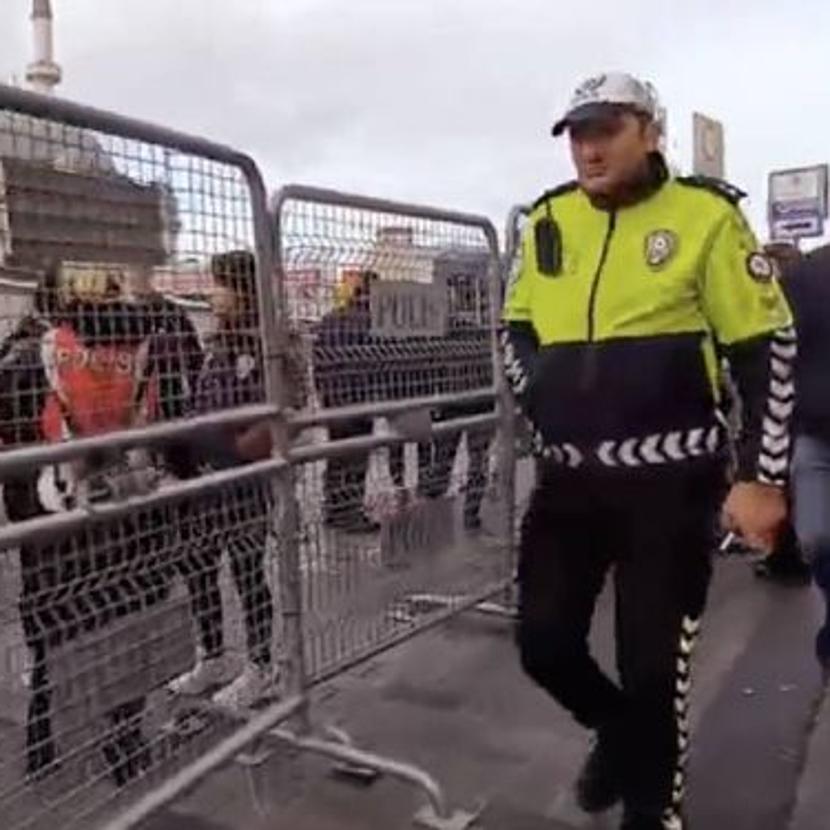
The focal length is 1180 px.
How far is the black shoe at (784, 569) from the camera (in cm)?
620.3
